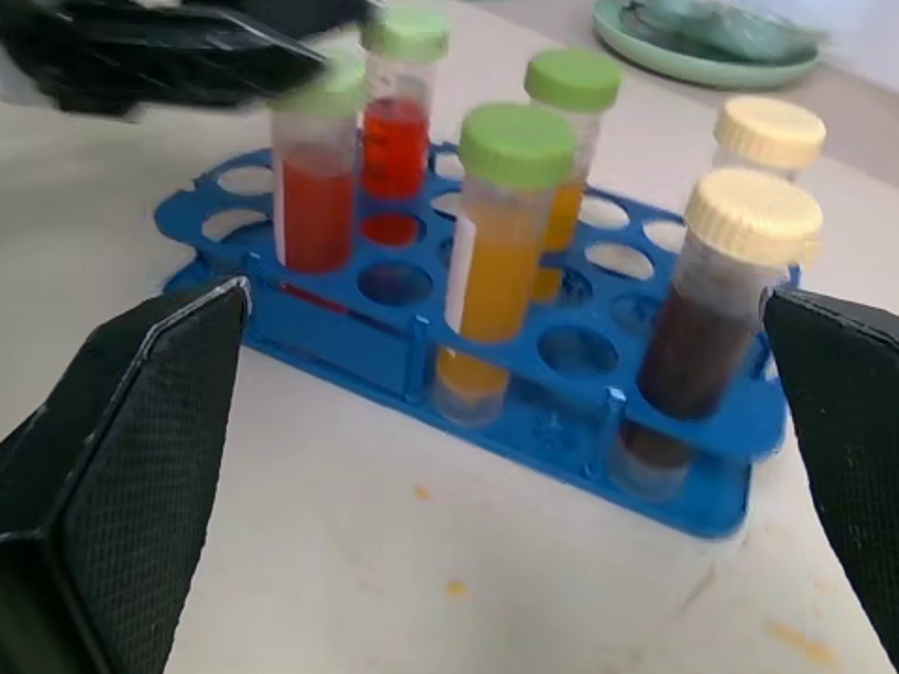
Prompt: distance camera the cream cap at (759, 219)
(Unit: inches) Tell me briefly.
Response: In this image, the depth of the cream cap at (759, 219) is roughly 7.5 in.

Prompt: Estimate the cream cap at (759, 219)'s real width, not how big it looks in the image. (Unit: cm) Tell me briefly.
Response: The width across the cream cap at (759, 219) works out to 3.3 cm.

